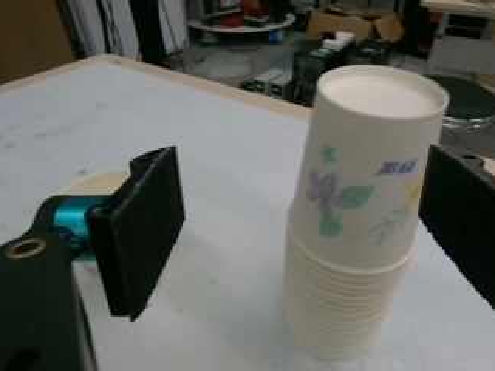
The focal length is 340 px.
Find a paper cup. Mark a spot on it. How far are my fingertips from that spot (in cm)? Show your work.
Where the fingertips would meet: pixel (301, 204), depth ~ 11.2 cm
Paper cup: pixel (381, 104), depth ~ 13.3 cm
Forward = object depth - fingertip depth = 13.3 - 11.2 = 2.1 cm
Right of the fingertips ~ 3.3 cm
Down from the fingertips ~ -3.8 cm
Distance = sqrt(forward**2 + right**2 + down**2) = sqrt(2.1**2 + 3.3**2 + (-3.8)**2) = 5.5 cm
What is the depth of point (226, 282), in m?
0.271
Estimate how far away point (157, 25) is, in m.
1.360
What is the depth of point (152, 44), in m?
1.385
